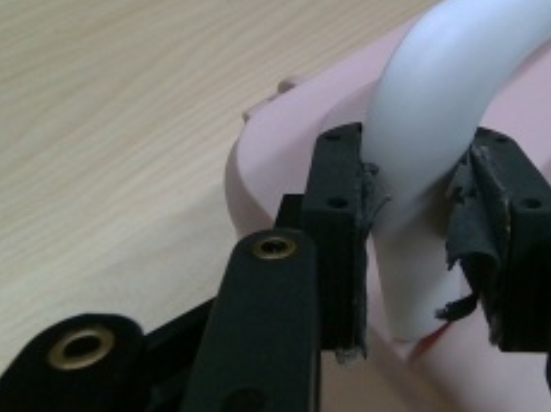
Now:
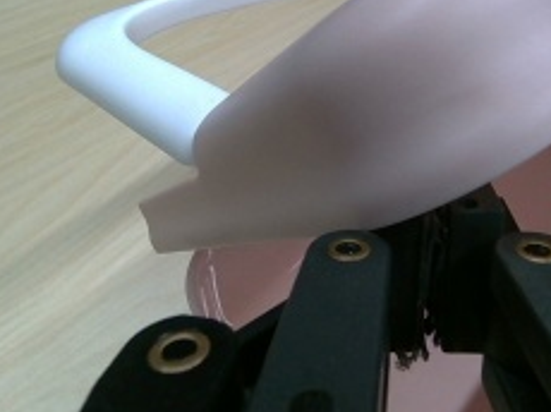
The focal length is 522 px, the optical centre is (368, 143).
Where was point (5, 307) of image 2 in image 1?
[25, 211]
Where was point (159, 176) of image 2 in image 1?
[185, 91]
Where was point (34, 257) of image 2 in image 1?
[55, 164]
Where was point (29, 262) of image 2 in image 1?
[50, 168]
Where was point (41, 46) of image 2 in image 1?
out of view
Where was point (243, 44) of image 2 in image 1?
out of view
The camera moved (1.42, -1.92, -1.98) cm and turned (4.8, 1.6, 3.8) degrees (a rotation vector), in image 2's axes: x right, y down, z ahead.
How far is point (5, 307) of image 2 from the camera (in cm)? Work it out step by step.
Same point in image 1: (25, 211)
Lens distortion: small
Without the rotation = (25, 211) rotated by (-4.8, -1.6, -3.8) degrees = (5, 282)
Disparity in y = 282 − 307 = -25 px
Pixels from centre = 282 − 143 = 139 px
Depth = (focal length × move down − pixels from centre × move ahead) / disparity = (522 × (-1.92) − 139 × (-1.98)) / (-25) = (-1002.24 − (-275.22)) / (-25) = -727.02 / (-25) = 29.1 cm
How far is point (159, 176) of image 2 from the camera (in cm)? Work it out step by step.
Same point in image 1: (185, 91)
Lens distortion: small
Without the rotation = (185, 91) rotated by (-4.8, -1.6, -3.8) degrees = (168, 147)
Disparity in y = 147 − 176 = -29 px
Pixels from centre = 147 − 143 = 4 px
Depth = (focal length × move down − pixels from centre × move ahead) / disparity = (522 × (-1.92) − 4 × (-1.98)) / (-29) = (-1002.24 − (-7.92)) / (-29) = -994.32 / (-29) = 34.3 cm
